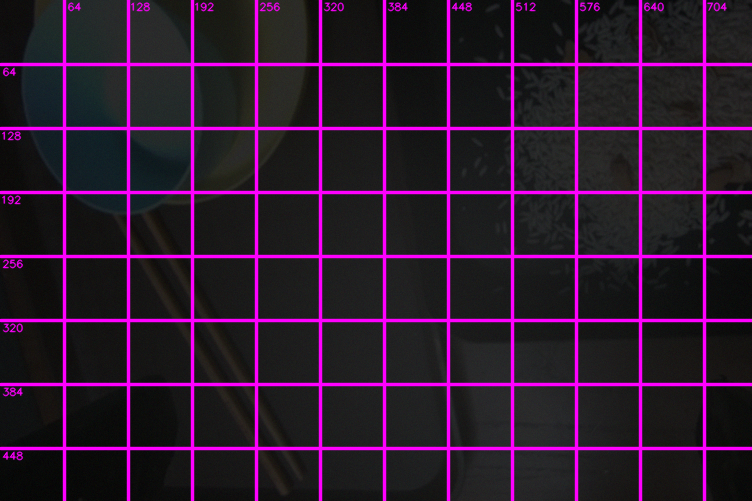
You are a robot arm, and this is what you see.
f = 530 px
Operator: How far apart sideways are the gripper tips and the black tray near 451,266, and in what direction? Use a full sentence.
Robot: The off-center distance of the black tray near 451,266 from the gripper centerline is 1.1 cm to the right.
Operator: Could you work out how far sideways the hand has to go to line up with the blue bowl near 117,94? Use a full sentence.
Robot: Measured sideways from the fingers, the position of the blue bowl near 117,94 is 19.5 cm to the left.
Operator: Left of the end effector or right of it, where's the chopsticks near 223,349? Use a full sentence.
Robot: The lateral correction needed for the chopsticks near 223,349 is to the left.
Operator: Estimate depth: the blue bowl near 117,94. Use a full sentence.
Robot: The blue bowl near 117,94 lies at roughly 32.7 cm from the camera.
